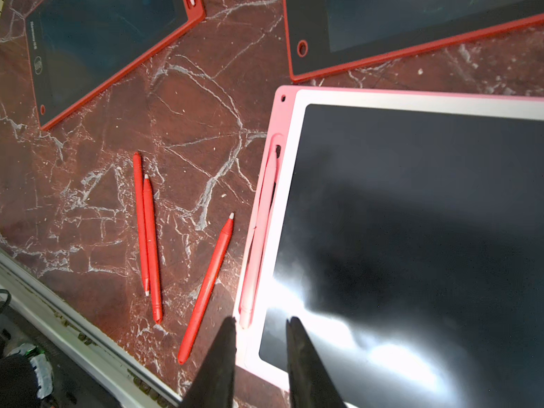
Operator: In gripper-forward terms, how far away is the pink stylus at pixel <261, 235> from the tips?
Robot: approximately 74 millimeters
Operator: Hey, is the hand aimed at the pink stylus at pixel <261, 235> to within about 25 millimeters? Return a boolean.
Robot: true
